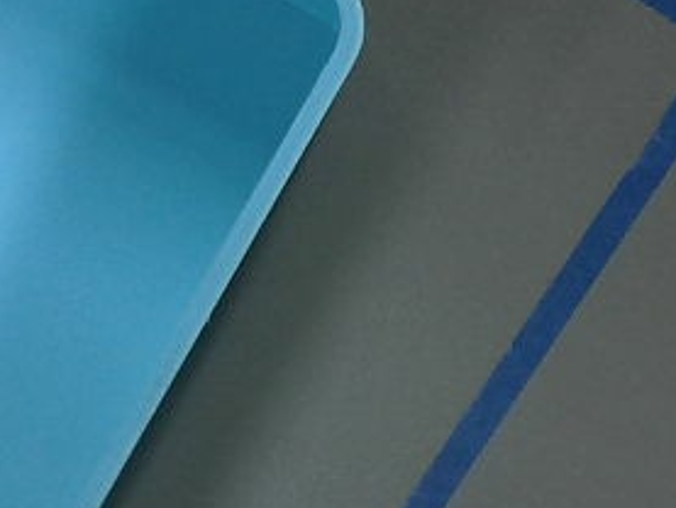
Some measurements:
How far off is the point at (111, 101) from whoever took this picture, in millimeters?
It's about 327 millimeters away.
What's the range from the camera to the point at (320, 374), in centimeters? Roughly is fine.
About 33 centimeters.
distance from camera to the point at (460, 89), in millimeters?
320 millimeters or so.
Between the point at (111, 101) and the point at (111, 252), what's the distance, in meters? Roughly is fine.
Around 0.04 meters, point to point.
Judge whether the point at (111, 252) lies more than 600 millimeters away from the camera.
No
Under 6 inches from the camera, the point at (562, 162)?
No
